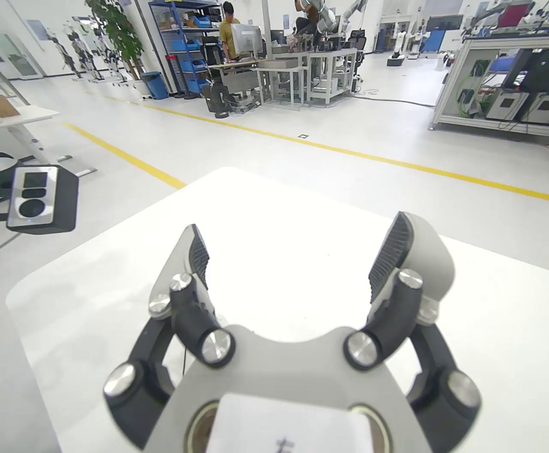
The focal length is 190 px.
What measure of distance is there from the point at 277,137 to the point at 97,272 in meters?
2.655

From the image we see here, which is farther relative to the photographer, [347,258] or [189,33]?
[189,33]

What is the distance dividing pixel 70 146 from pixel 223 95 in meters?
2.440

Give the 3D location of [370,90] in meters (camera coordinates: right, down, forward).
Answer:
(1.754, -2.680, 4.209)

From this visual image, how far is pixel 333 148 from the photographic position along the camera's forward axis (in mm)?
2427

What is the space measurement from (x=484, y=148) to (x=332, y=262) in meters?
2.906

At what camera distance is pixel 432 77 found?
4.452m

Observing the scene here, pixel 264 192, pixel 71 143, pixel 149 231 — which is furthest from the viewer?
pixel 71 143

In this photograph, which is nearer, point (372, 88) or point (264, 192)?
point (264, 192)

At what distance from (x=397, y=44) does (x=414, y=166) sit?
219.37 inches

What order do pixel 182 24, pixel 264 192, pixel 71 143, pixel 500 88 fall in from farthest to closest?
pixel 182 24 > pixel 71 143 > pixel 500 88 > pixel 264 192

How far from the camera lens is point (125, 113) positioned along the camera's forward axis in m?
3.877

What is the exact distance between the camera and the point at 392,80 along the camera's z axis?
455.8cm

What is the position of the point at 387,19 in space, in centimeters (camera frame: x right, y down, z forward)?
(267.1, -529.1, 525.9)

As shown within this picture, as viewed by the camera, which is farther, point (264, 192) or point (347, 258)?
point (264, 192)

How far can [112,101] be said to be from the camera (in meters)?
4.494

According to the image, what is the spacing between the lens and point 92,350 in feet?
0.985

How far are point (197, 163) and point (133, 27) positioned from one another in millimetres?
4282

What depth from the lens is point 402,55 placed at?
17.395ft

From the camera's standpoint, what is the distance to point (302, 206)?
557 mm

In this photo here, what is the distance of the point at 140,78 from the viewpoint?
173.17 inches

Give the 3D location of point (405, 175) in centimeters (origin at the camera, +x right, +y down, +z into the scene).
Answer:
(115.5, -36.5, 191.0)

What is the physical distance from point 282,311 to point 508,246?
5.729ft
